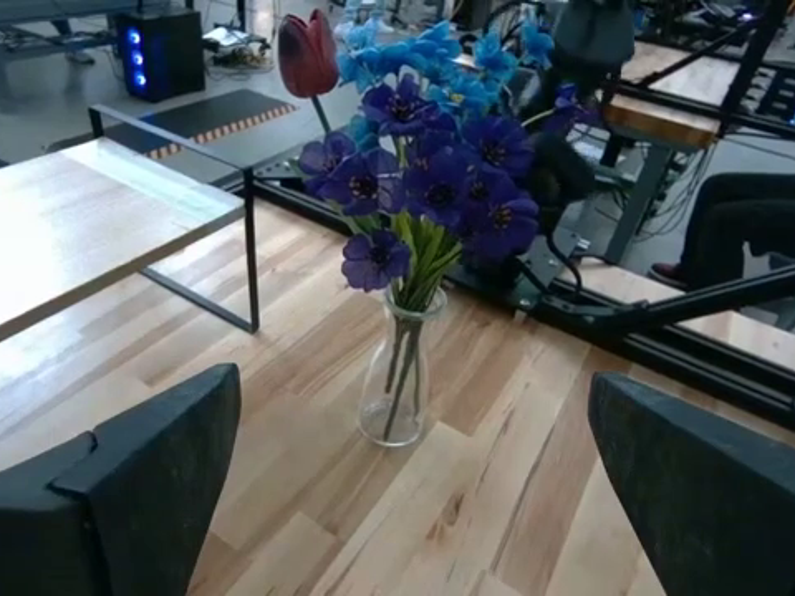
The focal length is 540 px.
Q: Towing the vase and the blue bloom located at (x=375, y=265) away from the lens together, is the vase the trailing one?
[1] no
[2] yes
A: [1]
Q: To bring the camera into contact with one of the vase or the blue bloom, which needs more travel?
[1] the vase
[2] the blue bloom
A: [1]
